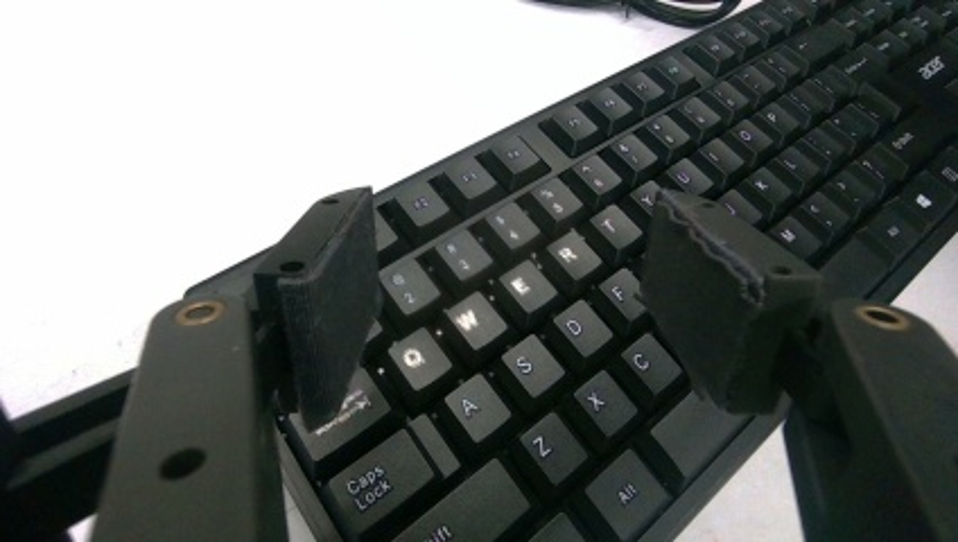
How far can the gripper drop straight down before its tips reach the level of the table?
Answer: ~2 in
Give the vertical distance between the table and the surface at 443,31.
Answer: ~0 in
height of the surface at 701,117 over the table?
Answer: ~1 in
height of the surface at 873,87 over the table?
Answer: ~1 in
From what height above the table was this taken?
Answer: ~6 in
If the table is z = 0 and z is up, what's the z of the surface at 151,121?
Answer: ~0 in
